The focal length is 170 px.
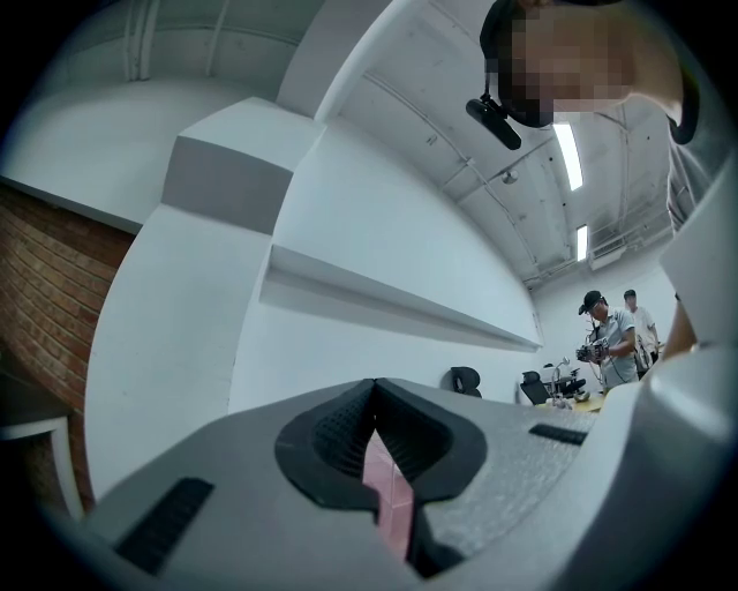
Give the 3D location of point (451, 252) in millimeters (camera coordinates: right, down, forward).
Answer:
(636, -326, 1277)

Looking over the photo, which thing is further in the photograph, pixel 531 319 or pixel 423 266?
pixel 531 319

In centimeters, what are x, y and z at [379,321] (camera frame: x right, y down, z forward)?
(4.5, 13.6, 83.5)

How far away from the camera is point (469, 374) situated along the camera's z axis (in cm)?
98.3

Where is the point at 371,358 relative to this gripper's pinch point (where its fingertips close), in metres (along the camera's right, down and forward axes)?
(-0.002, 0.234, 0.630)

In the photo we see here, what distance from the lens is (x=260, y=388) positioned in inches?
18.48

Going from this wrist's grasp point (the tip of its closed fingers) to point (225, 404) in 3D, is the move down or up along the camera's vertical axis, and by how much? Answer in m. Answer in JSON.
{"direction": "down", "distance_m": 0.196}

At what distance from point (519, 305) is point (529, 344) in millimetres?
813

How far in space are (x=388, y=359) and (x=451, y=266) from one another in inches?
32.24

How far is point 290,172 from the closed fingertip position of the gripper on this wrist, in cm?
55.8

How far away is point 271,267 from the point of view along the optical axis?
0.633 meters

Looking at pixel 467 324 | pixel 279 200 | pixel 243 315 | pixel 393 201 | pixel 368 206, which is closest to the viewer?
pixel 243 315

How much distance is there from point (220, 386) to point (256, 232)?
0.431m

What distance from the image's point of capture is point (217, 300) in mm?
348

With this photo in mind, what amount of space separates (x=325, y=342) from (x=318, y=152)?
1.025 m

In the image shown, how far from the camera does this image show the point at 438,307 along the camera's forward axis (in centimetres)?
94.3

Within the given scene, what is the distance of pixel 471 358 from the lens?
118.7cm

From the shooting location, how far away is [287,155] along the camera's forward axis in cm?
42.7

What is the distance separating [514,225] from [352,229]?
2.822m

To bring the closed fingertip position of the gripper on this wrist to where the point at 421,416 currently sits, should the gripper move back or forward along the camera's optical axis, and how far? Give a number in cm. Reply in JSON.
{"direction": "back", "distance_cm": 4.1}

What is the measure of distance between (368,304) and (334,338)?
0.243 m

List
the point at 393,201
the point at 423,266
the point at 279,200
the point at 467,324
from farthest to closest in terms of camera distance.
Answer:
the point at 467,324 → the point at 393,201 → the point at 423,266 → the point at 279,200

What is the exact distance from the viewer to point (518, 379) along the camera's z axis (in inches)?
67.67

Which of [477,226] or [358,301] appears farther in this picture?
[477,226]

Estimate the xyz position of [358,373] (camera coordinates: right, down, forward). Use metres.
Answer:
(-0.052, 0.332, 0.681)

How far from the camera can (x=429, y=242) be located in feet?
3.631

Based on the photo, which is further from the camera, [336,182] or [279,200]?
[336,182]
